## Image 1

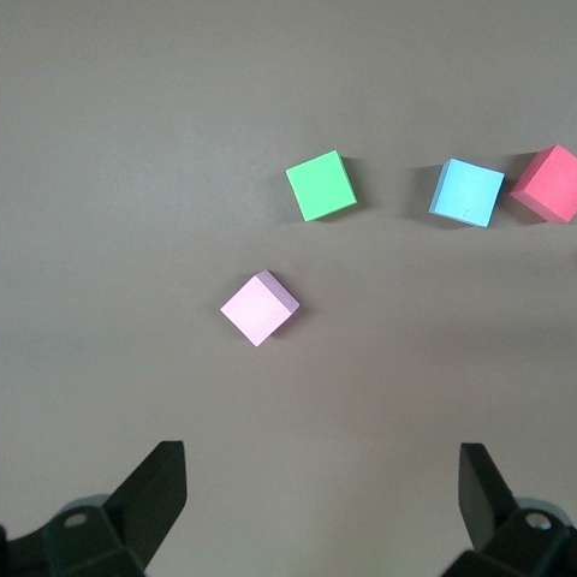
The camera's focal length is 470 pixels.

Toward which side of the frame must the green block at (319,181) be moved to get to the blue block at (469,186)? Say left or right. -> right
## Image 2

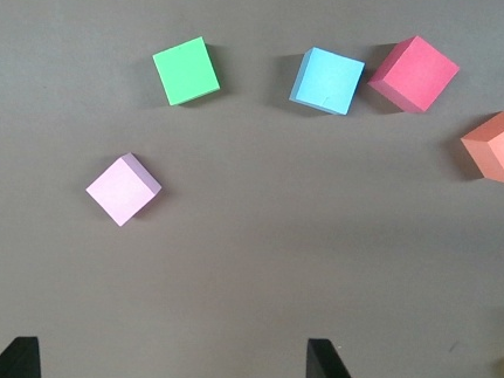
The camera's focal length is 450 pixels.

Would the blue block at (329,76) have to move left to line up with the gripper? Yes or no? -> yes
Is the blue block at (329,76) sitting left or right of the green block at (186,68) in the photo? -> right
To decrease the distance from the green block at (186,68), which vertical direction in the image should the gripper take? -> up
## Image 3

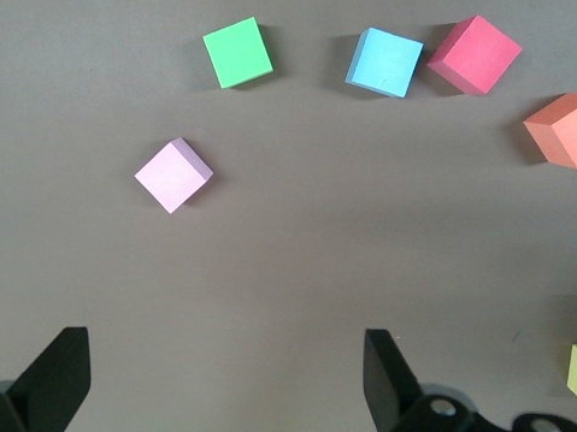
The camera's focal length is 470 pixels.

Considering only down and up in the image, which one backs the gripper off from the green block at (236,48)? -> down
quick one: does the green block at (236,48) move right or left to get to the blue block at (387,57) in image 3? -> right
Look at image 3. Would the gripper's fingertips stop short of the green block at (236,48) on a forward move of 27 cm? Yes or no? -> yes
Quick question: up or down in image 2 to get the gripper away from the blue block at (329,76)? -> down
